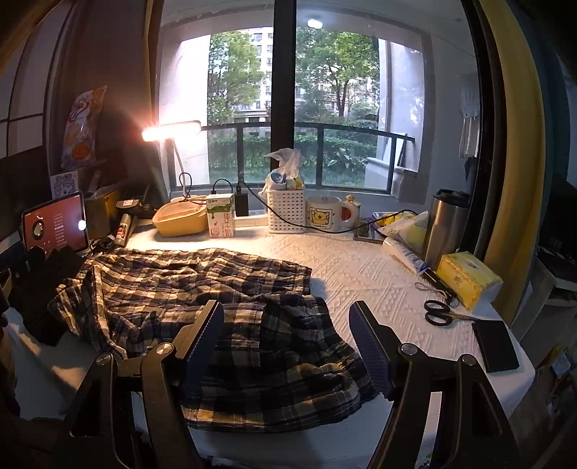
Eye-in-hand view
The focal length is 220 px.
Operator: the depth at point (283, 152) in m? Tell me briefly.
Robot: Maybe 0.595 m.
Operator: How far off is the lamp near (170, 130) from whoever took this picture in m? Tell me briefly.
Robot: It's roughly 0.440 m from the lens.
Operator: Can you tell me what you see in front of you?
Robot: A dark plaid garment is spread on a white table by a window, with a lit lamp, scissors, a mug and other household items around it.
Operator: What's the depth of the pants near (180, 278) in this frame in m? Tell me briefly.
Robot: Looks like 0.358 m.
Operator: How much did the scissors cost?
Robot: Can't tell from the photo.
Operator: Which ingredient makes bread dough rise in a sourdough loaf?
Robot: A sourdough starter
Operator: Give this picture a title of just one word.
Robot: Workspace
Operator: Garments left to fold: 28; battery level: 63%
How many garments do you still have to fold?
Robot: You have me down for 28 garments left to fold.
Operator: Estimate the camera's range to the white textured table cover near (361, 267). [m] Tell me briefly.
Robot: 0.426 m or so.
